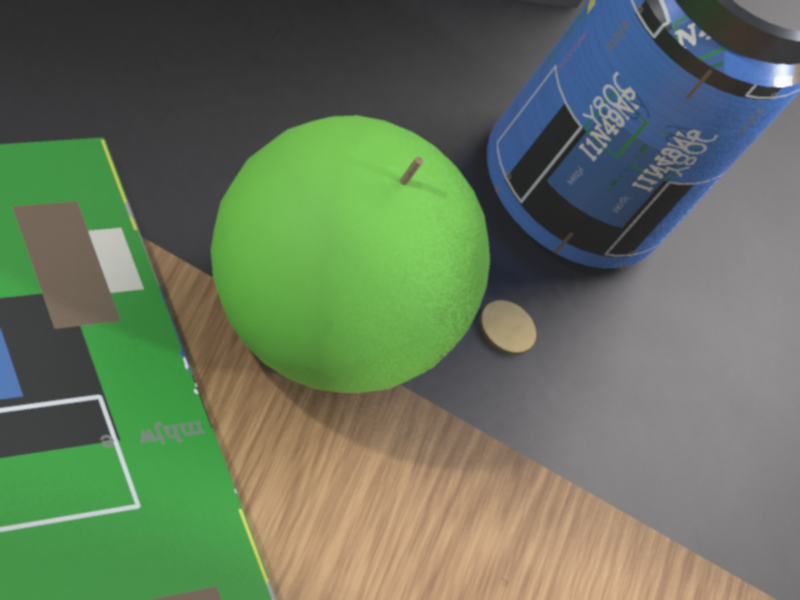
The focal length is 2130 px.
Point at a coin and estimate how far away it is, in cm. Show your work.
Position in the image: (507, 327)
Opposite edges: (486, 306), (528, 349)
Span in pixels = √((528 - 486)² + (349 - 306)²) = 60 px
Physical span ≈ 1.9 cm
Depth = focal length · physical span / span in pixels = 2130 · 1.9 / 60 = 67.5 cm
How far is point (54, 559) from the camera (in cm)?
54.8
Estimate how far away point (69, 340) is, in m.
0.586
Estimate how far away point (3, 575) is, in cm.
53.9
